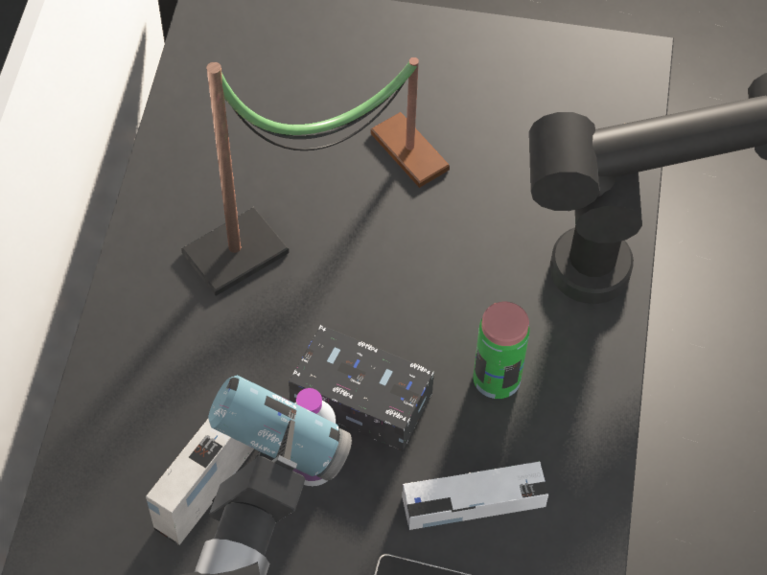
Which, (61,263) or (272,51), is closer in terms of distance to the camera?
(61,263)

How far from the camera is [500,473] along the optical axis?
200.0 cm

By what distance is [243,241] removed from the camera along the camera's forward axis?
2204mm

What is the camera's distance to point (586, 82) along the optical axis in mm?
2379

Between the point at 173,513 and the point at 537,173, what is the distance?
596 mm

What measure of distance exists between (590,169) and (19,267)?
0.726 metres

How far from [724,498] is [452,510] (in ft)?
3.045

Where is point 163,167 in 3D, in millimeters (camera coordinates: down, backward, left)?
(-170, -2287, 311)

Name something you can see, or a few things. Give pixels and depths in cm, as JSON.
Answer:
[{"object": "jar", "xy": [269, 424], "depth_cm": 176.3}]

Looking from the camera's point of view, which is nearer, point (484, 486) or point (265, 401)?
point (265, 401)

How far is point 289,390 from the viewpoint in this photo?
2.101m

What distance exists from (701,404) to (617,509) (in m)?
0.874

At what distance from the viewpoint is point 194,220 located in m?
2.240

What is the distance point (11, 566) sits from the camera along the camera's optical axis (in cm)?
196.7

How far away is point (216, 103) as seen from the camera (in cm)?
192.0

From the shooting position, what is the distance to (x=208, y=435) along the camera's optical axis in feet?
6.414

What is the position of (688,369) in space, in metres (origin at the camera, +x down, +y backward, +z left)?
(0.146, -2.885, -0.545)

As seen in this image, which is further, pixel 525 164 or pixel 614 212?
pixel 525 164
